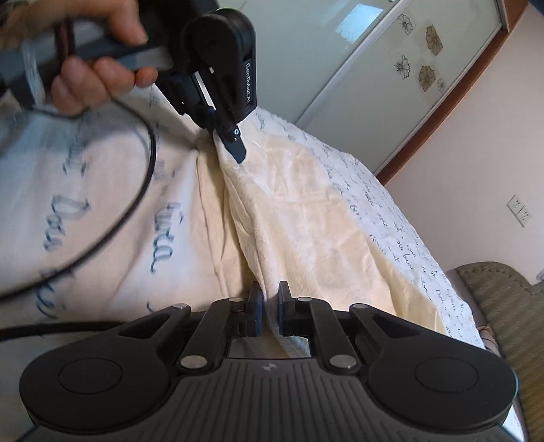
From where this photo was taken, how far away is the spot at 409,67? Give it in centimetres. 83.8 cm from the camera.
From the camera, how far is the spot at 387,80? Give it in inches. 34.5 in or so.
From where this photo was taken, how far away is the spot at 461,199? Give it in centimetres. 108.9 cm, roughly.
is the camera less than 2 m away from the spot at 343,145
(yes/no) yes
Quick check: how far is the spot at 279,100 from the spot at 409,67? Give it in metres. About 0.631 m apart.
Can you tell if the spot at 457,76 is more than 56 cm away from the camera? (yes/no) yes
